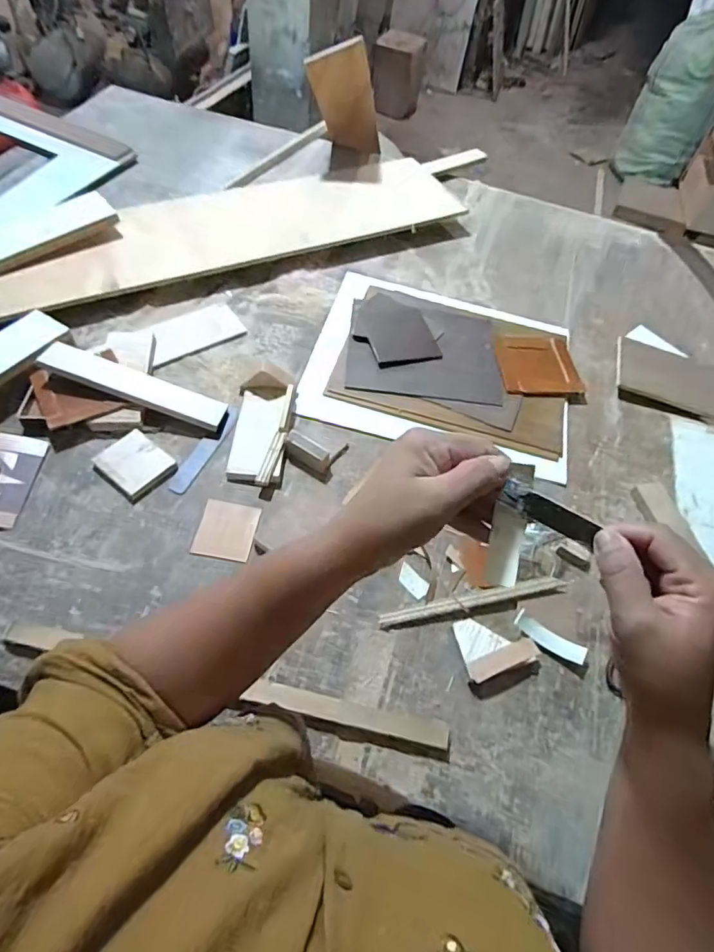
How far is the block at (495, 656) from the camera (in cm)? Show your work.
Endpoints: (467, 675), (539, 651)
True size ≈ 8.4 cm
Apparent size = √((539 - 467)² + (675 - 651)²) = 76 px
Focal length ≈ 510 px
Depth = focal length · true size / apparent size = 510 · 8.4 / 76 = 56.4 cm
